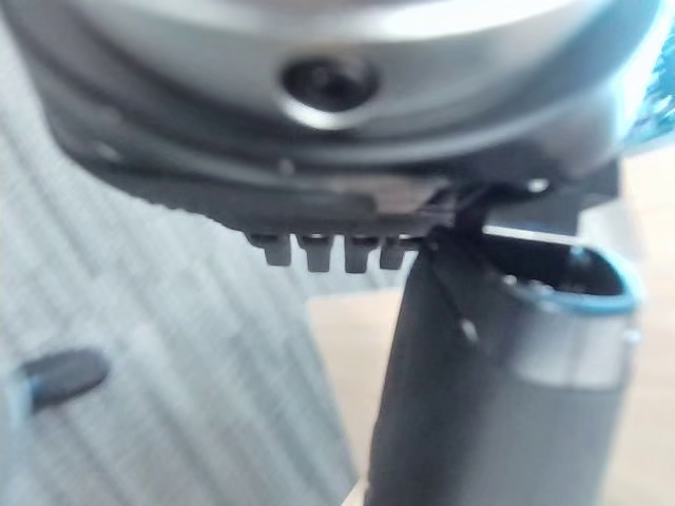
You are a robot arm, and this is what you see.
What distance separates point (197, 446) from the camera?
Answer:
The distance between the lens and point (197, 446) is 576 mm.
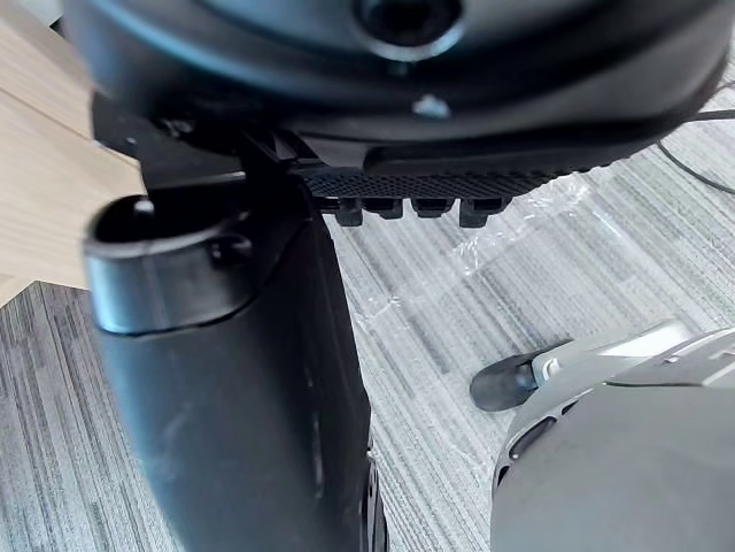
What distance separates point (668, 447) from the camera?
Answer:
The distance between the lens and point (668, 447) is 123 mm.
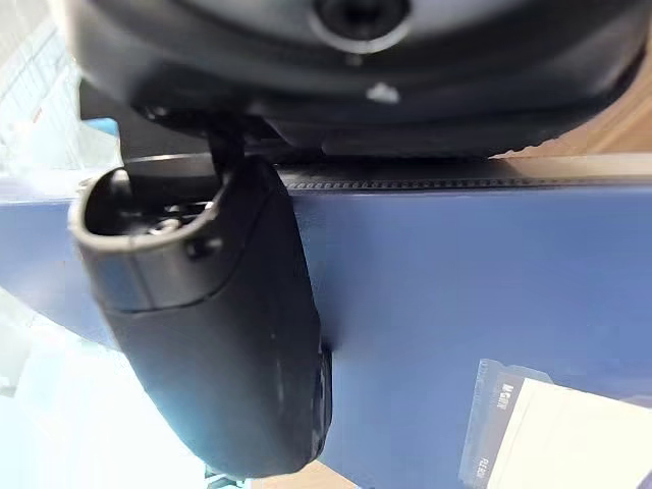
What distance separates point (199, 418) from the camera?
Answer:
The distance between the lens and point (199, 418) is 61 mm.
